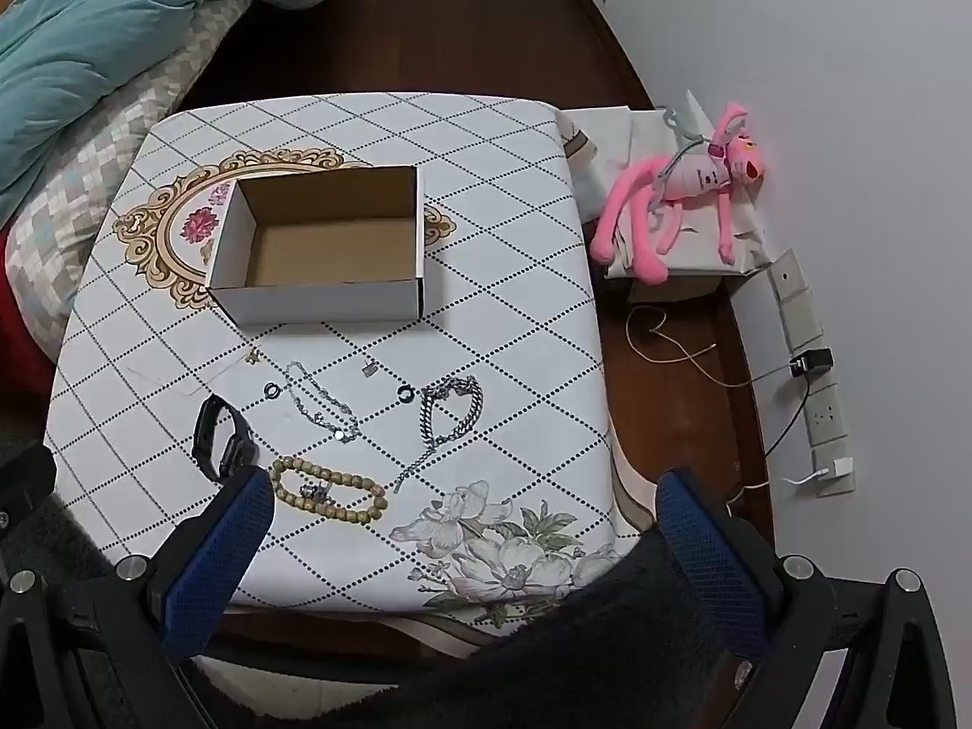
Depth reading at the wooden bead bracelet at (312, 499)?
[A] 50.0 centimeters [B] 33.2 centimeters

B

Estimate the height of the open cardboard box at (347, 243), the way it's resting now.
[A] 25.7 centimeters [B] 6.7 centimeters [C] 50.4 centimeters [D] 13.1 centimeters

B

